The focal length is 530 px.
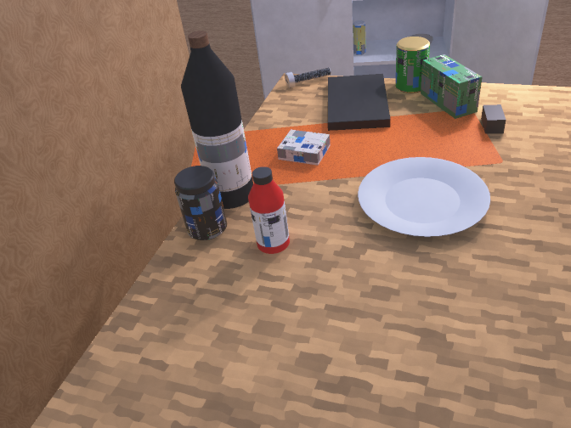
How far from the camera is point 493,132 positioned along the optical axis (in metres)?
1.08

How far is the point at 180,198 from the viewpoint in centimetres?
86.5

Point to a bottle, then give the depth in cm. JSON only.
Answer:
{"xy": [268, 212], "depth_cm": 82.1}

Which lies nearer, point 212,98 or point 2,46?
point 212,98

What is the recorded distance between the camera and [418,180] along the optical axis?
98.0 centimetres

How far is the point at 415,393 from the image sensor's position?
65.8cm

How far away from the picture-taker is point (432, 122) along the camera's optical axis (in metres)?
1.14

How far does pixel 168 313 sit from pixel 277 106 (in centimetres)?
63.5

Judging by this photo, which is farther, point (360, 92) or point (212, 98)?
point (360, 92)

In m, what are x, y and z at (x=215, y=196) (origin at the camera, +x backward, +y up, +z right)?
(-0.876, 0.029, -0.115)

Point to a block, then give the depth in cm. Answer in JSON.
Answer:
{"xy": [493, 119], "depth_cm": 106.2}

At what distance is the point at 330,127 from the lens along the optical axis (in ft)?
3.77

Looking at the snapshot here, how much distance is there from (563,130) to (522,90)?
180 mm

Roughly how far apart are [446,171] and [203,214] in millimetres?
451

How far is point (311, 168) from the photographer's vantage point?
41.45 inches

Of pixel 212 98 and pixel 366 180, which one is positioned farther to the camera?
pixel 366 180

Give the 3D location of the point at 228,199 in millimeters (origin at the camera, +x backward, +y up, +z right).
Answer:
(-968, 26, -105)

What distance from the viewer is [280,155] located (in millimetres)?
1080

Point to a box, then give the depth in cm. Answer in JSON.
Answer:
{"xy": [303, 147], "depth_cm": 106.3}

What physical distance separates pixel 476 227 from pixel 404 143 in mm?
280
